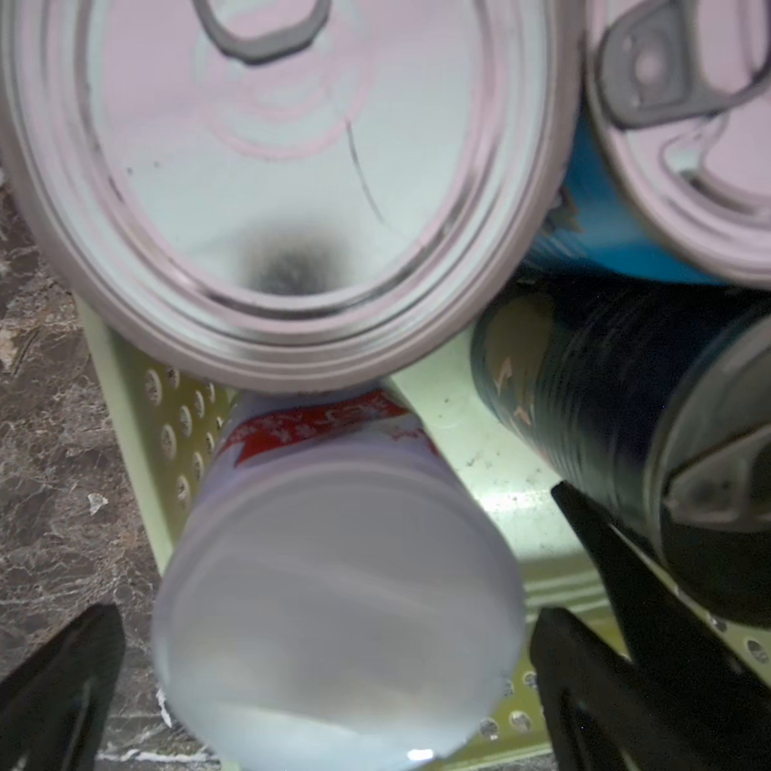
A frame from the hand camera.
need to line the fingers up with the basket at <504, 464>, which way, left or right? I'm going with right.
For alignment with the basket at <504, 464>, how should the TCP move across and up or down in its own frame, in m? Shift 0.083 m to the right and 0.033 m down.
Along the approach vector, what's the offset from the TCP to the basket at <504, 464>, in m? About 0.101 m along the axis.
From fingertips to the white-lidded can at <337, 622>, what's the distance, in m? About 0.029 m straight-line.
